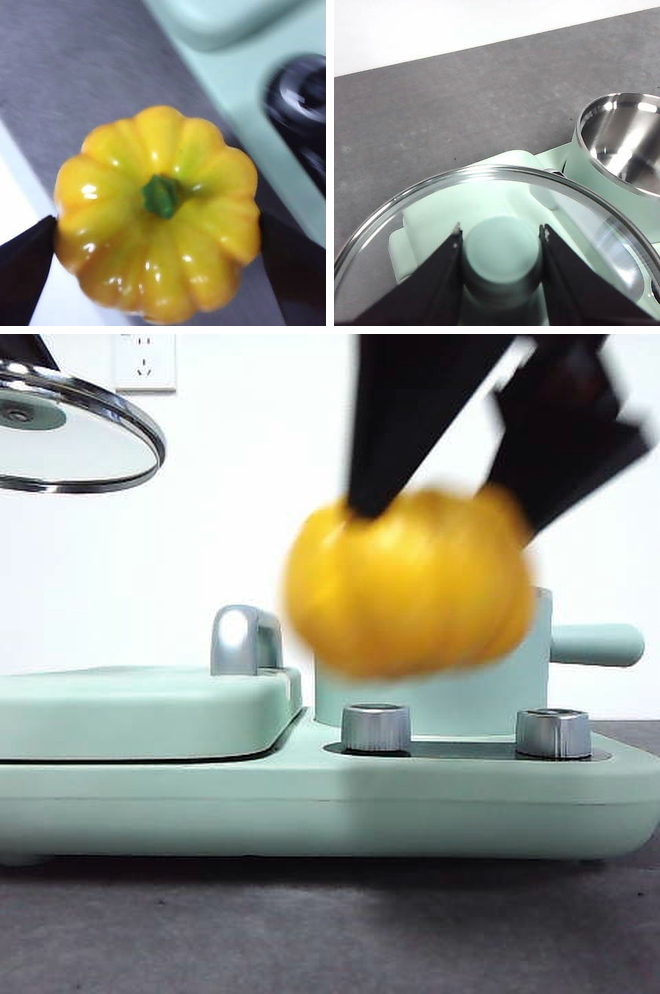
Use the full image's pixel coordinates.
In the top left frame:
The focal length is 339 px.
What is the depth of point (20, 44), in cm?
28.3
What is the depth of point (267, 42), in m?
0.199
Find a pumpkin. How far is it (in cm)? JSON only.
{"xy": [158, 209], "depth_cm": 10.2}
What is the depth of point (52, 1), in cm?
28.2
